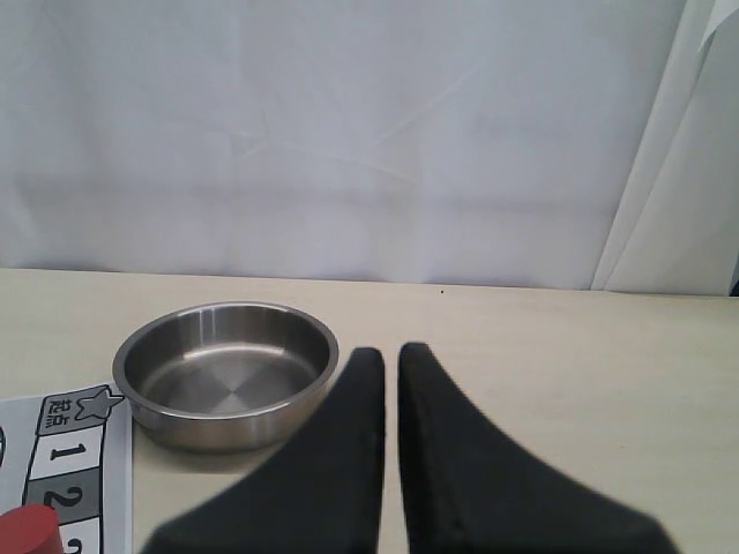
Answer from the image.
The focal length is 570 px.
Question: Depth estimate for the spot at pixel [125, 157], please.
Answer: approx. 0.671 m

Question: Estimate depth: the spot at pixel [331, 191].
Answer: approx. 0.692 m

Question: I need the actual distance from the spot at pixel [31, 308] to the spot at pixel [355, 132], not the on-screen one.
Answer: approx. 0.402 m

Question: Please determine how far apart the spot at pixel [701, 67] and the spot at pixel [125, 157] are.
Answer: approx. 0.648 m

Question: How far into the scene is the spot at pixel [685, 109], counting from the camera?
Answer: approx. 0.633 m

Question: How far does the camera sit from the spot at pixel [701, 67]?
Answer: approx. 0.613 m

